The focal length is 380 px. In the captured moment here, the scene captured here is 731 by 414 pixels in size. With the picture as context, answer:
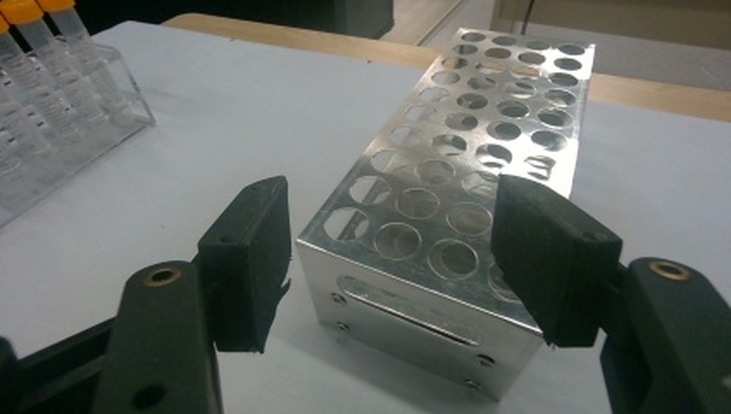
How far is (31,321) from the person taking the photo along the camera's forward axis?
8.62 inches

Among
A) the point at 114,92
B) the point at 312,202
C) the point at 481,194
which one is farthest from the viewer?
the point at 114,92

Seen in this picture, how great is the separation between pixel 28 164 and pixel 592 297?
36.5 cm

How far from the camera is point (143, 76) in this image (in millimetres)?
429

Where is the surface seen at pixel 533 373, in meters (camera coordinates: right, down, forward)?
(0.085, 0.084, 0.189)

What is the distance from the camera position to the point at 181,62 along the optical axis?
1.479 ft

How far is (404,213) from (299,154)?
0.174 meters

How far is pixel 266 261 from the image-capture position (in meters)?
0.082

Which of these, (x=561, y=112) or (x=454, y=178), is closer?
(x=454, y=178)

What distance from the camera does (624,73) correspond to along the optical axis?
5.610ft

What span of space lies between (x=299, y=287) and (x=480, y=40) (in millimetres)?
227

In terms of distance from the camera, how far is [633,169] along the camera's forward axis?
0.289 m

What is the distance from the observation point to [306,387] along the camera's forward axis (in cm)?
18.7

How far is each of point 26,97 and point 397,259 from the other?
298 millimetres

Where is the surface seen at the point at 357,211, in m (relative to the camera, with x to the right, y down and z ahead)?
(-0.003, 0.002, 0.169)

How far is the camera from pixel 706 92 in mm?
394

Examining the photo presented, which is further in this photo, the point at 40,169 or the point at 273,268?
the point at 40,169

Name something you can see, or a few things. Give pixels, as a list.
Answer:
- clear rack (76, 121)
